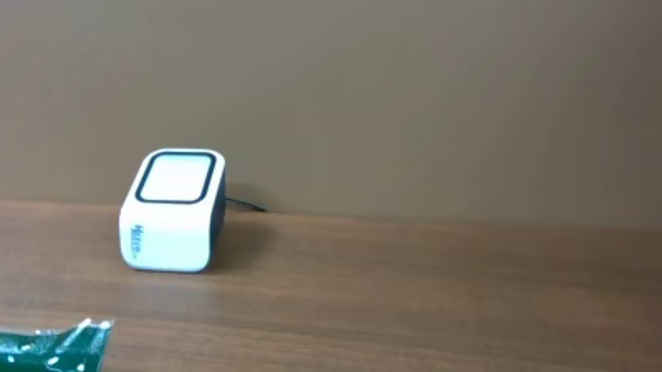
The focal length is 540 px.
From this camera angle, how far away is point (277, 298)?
472 millimetres

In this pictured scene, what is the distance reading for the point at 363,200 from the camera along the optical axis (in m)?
0.638

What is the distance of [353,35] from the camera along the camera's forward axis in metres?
0.572

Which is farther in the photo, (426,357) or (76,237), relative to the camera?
(76,237)

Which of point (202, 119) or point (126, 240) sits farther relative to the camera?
point (202, 119)

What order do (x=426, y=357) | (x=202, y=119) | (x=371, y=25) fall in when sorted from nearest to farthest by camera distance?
(x=426, y=357), (x=371, y=25), (x=202, y=119)

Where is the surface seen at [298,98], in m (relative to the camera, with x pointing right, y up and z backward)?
(-0.037, 0.096, -0.598)

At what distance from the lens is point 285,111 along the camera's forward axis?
60.5 centimetres

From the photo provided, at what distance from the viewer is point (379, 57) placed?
578 millimetres

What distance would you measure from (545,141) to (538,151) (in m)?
0.012

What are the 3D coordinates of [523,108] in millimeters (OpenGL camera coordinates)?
(198, 80, -588)

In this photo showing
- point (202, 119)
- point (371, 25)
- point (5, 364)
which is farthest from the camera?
point (202, 119)

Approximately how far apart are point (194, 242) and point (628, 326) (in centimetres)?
37.6

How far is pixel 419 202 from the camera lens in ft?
2.081

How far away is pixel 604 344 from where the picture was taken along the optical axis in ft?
1.418

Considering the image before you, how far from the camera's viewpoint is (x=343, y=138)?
61.1 centimetres

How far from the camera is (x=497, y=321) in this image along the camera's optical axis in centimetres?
45.4

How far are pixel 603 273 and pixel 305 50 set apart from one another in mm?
369

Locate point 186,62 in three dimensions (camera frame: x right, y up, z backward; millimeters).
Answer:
(-161, 137, -591)

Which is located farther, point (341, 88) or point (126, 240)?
point (341, 88)

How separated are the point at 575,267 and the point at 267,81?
14.42 inches

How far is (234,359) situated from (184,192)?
192 millimetres

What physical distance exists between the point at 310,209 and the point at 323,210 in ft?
0.052
